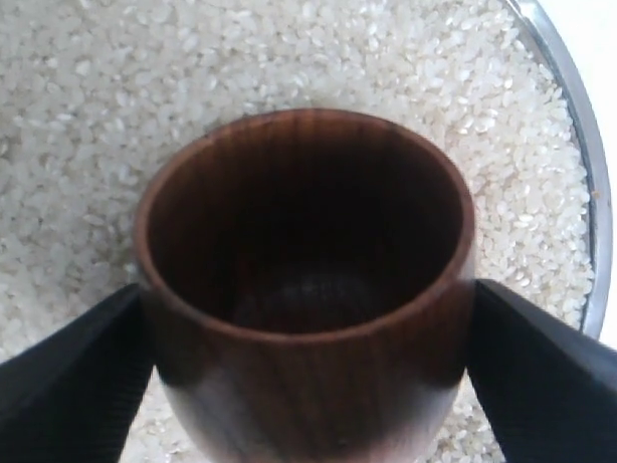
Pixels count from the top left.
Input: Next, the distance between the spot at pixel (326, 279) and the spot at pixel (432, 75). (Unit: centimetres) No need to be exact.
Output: Roughly 7 centimetres.
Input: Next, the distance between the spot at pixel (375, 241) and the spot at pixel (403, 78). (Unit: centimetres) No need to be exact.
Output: Roughly 5 centimetres.
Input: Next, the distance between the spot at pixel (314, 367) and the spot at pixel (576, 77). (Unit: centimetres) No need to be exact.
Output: Roughly 14 centimetres.
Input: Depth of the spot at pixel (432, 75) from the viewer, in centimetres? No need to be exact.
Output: About 15 centimetres from the camera.
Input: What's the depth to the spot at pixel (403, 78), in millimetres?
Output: Approximately 145 millimetres.
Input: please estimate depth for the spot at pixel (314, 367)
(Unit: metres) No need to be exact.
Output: It's 0.08 metres away.
